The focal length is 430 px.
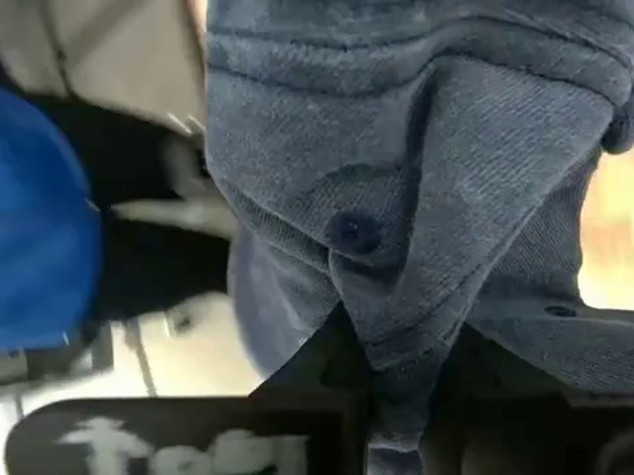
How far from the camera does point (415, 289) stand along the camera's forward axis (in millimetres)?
72

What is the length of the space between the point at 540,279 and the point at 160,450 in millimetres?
99

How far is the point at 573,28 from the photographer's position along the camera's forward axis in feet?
0.238

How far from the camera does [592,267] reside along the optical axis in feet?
0.824

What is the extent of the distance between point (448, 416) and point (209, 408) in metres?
0.045

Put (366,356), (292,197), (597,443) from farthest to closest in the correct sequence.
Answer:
(292,197)
(366,356)
(597,443)

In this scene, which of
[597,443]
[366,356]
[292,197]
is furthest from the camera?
[292,197]

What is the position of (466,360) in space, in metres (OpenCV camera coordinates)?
(0.024, 0.019, 0.065)

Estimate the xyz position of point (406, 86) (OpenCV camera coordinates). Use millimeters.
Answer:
(17, -29, 81)

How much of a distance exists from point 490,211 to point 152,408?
2.35 inches

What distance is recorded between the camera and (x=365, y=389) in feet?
0.208

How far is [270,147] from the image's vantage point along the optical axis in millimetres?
92

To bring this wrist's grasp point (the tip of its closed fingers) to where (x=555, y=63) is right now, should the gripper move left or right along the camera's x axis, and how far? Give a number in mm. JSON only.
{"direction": "right", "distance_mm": 23}

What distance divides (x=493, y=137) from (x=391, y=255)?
0.092ft

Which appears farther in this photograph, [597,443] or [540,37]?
[540,37]

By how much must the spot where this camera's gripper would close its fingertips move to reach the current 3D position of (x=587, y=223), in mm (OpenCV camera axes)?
(146, -27, 142)

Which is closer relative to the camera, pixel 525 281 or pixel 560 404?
pixel 560 404

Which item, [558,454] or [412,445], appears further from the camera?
[412,445]

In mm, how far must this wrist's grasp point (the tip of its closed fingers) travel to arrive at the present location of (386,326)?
36

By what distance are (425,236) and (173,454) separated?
0.052m

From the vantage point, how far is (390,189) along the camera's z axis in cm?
8.2

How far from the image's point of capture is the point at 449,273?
0.071m

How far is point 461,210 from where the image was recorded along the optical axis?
7.2cm

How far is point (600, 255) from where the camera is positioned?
0.813 ft

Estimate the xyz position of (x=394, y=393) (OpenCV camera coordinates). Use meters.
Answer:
(0.013, 0.027, 0.073)

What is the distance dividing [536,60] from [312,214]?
5.1cm

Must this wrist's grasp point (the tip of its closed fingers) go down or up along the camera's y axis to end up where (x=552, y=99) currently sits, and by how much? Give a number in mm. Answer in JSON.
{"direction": "up", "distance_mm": 43}
